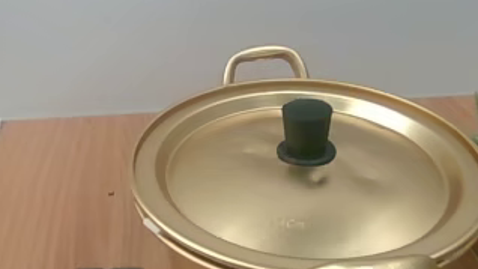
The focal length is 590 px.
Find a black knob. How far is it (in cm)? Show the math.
Pixel: (305, 132)
Edge pixels: (306, 98), (306, 166)
Span in pixels = 166 − 98 = 68 px
True span ≈ 3.2 cm
Distance from the camera = focal length × true span / span in pixels = 590 × 3.2 / 68 = 27.8 cm
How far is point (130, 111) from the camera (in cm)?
49.6
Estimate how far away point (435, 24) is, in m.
0.459
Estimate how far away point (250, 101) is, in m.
0.345
